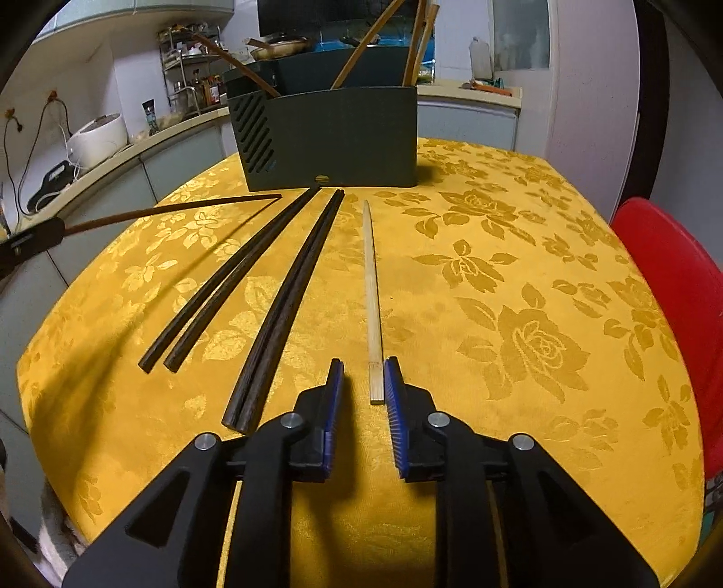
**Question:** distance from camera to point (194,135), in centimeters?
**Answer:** About 80.3 cm.

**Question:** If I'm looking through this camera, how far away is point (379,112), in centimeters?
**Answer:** About 22.8 cm.

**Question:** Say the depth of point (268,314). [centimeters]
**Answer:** About 15.5 cm.

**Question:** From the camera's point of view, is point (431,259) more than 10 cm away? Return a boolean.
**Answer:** True

